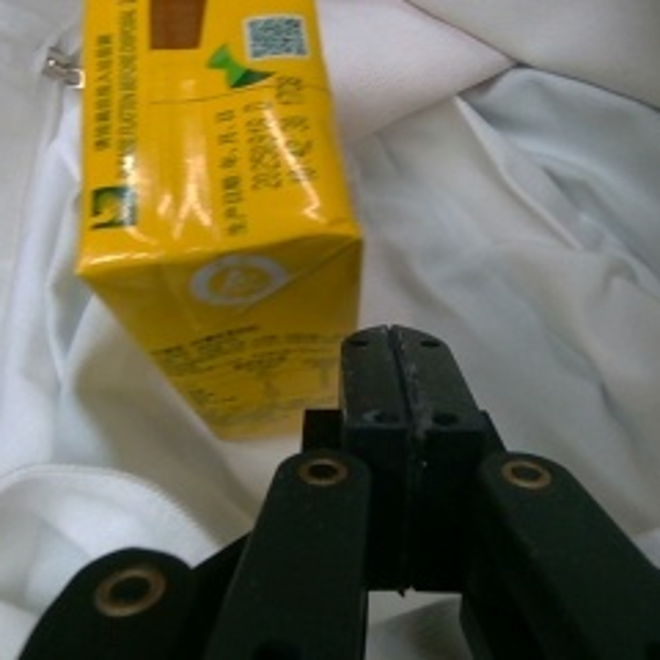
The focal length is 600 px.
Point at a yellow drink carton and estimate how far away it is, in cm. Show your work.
Position in the image: (221, 243)
Edges: (83, 218), (353, 218)
Size in the image = 353 - 83 = 270 px
True size ≈ 3.9 cm
Depth = focal length · true size / size in the image = 600 · 3.9 / 270 = 8.7 cm
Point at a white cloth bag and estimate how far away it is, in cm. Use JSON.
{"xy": [636, 207], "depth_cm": 18.7}
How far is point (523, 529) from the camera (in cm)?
6.0
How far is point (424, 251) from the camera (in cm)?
19.9
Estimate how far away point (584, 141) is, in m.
0.19
